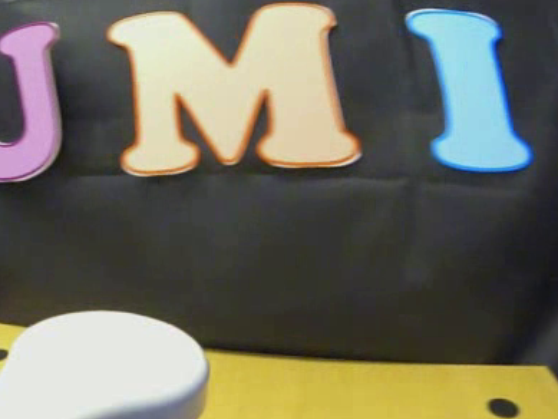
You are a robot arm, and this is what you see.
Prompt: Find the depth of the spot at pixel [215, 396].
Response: Roughly 0.646 meters from the viewpoint.

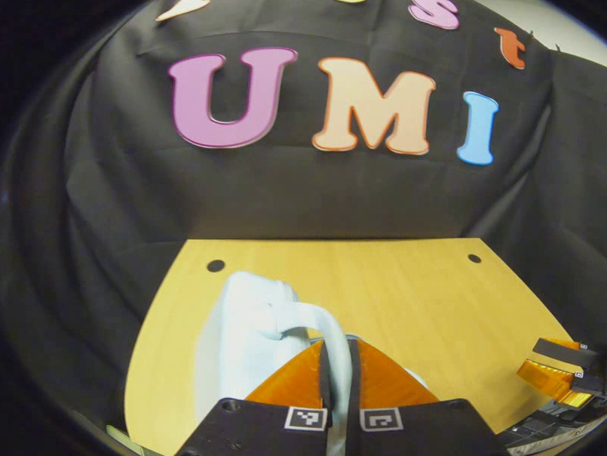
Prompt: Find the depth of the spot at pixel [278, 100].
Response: Roughly 0.498 meters from the viewpoint.

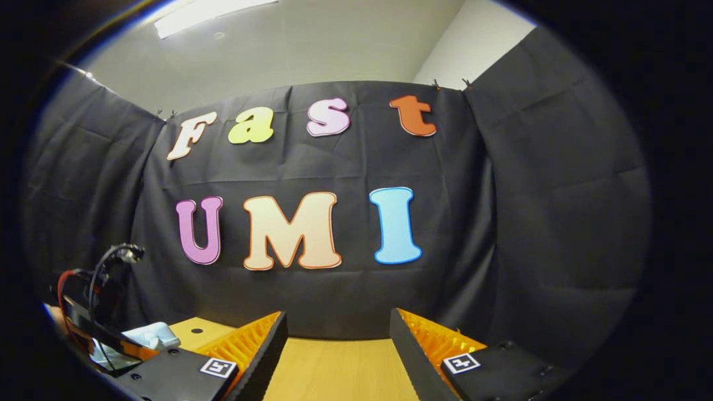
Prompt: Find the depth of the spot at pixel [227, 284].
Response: Roughly 0.692 meters from the viewpoint.

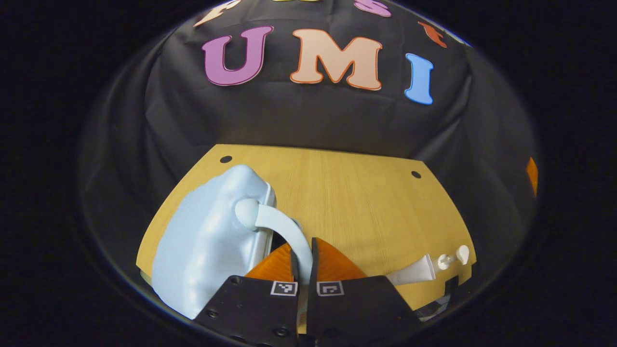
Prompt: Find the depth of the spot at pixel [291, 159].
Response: Roughly 0.605 meters from the viewpoint.

